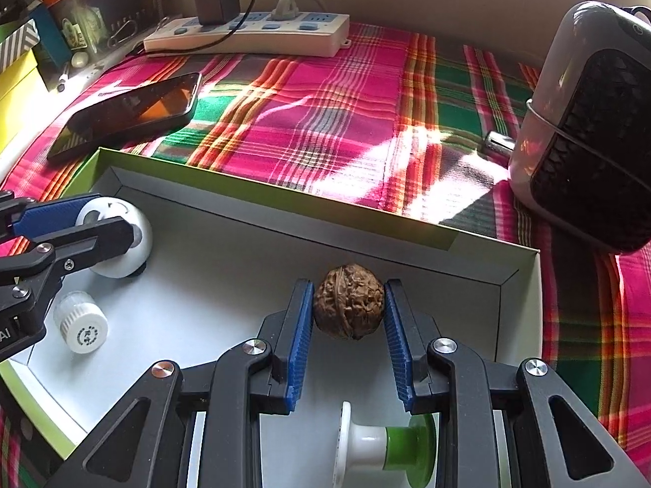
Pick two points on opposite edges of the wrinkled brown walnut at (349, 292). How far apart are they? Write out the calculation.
Actual size: about 2.9 cm
Opposite edges: (346, 339), (352, 263)
Apparent size = sqrt((352 - 346)^2 + (339 - 263)^2) = 76 px
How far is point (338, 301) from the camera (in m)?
0.106
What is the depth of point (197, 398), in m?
0.063
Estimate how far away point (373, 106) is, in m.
0.223
